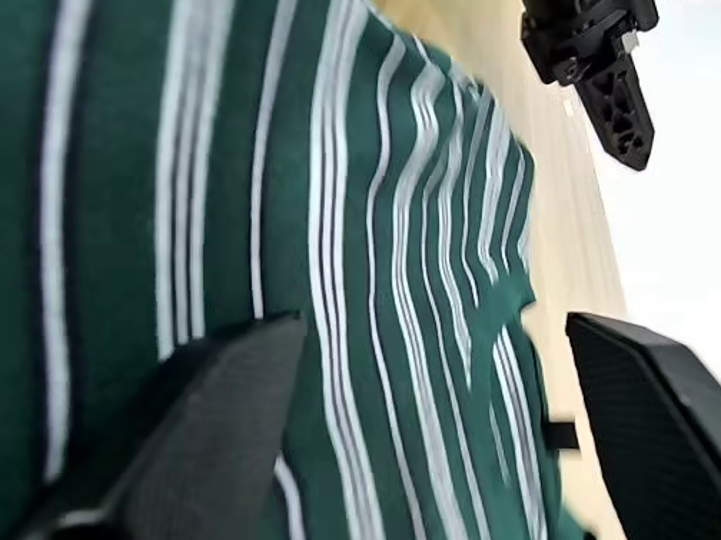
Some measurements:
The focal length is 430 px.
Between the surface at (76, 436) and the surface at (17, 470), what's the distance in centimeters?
0.9
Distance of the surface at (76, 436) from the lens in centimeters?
7.8
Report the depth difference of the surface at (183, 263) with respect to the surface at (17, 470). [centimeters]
2.8
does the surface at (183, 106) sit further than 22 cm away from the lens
no
